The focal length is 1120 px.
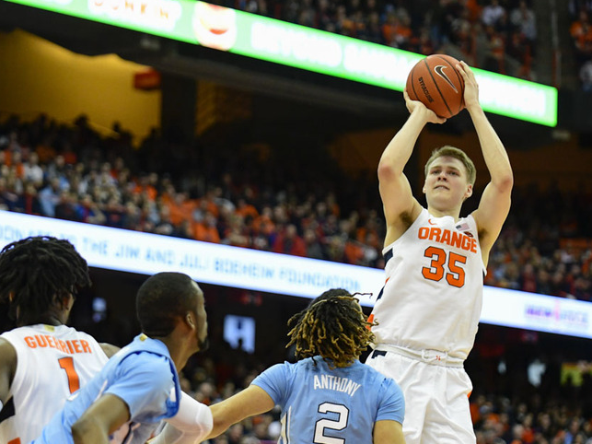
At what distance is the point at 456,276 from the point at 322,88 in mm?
15515

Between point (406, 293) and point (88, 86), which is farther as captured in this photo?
point (88, 86)

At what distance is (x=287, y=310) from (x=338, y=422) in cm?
1811

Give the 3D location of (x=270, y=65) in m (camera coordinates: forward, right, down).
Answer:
(19.16, -0.44, -2.68)

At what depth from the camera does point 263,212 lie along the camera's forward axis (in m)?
18.2

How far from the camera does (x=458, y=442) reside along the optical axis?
512 cm

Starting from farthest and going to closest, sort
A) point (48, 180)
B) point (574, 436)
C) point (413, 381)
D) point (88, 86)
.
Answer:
point (88, 86) > point (574, 436) > point (48, 180) > point (413, 381)

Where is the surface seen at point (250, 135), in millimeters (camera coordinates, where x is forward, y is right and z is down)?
(24701, -999, -1906)

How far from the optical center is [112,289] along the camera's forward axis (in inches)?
828

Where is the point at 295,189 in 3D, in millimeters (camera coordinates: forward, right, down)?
(20551, -17, -601)

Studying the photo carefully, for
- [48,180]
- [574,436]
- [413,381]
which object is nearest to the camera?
[413,381]

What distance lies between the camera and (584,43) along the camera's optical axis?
2318 centimetres

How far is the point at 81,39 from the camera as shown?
17.8 meters

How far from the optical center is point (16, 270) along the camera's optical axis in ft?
13.5

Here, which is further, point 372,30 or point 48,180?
point 372,30

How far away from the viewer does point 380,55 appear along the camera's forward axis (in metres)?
20.1

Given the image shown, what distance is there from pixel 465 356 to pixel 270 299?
43.1 ft

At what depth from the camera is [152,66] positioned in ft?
61.9

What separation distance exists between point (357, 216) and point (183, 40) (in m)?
4.92

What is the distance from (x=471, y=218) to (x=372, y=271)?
1278 centimetres

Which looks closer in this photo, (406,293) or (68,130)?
(406,293)

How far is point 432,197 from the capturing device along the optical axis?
18.1ft

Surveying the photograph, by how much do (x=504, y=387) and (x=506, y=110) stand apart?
546 cm
